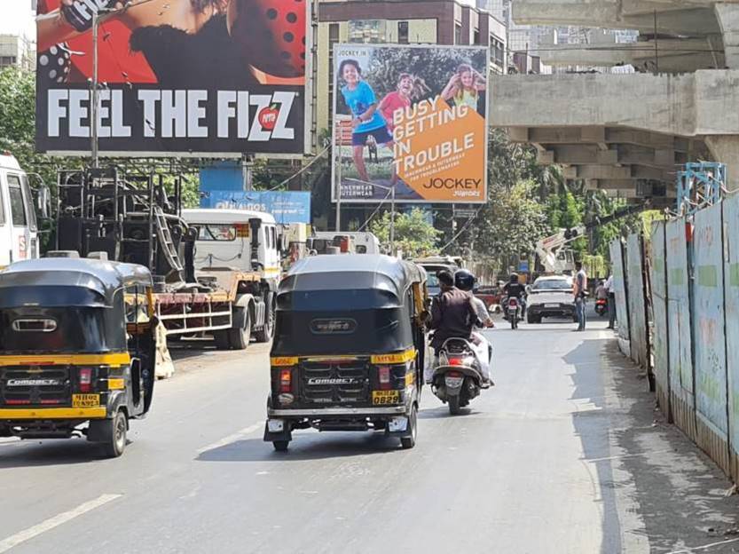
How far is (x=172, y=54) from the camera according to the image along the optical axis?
47.4m

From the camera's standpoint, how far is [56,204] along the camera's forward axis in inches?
1024

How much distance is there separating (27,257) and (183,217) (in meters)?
8.78

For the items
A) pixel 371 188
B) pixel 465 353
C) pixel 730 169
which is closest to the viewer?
pixel 465 353

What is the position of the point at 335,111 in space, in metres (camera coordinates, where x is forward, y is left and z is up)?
(57.72, 1.41, 6.94)

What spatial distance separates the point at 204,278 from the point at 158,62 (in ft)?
65.8

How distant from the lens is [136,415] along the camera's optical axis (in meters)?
13.9

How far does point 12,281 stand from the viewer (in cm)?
1285

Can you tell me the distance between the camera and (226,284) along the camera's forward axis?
94.8 ft

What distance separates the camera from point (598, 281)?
2547 inches

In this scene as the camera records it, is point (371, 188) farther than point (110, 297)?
Yes

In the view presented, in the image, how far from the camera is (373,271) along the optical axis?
1372 cm

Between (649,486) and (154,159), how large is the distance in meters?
39.1

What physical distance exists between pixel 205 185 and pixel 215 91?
444 centimetres

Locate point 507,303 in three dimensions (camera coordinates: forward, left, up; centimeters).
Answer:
(3978, -400, -76)

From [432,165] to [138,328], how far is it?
44.0m

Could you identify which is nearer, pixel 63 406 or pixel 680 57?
pixel 63 406

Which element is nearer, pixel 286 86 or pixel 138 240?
pixel 138 240

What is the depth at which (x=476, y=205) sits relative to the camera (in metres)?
79.8

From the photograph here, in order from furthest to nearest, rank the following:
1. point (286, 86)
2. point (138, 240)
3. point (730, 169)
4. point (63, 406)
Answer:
1. point (286, 86)
2. point (730, 169)
3. point (138, 240)
4. point (63, 406)

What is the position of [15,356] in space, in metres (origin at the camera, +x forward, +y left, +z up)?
(12.60, 3.24, -0.73)

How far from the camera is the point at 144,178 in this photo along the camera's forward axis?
1020 inches

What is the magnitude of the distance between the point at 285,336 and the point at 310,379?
50 cm
